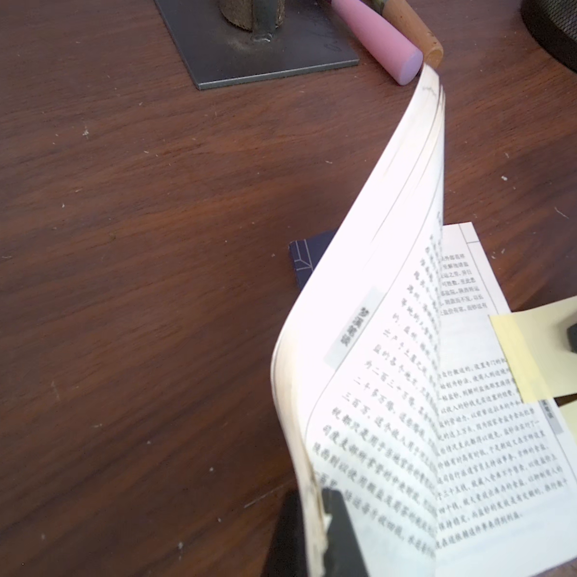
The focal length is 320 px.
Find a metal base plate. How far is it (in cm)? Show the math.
Location: (221, 55)
Opposite edges: (175, 44), (348, 44)
Size in pixels = 348 − 175 = 173 px
True size ≈ 14.3 cm
Depth = focal length × true size / size in pixels = 320 × 14.3 / 173 = 26.5 cm
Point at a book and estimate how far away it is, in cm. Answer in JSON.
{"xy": [456, 467], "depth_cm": 16.5}
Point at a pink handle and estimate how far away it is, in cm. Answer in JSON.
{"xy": [382, 39], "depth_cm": 27.1}
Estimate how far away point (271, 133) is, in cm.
23.3
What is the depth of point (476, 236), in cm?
22.6
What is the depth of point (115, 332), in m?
0.165
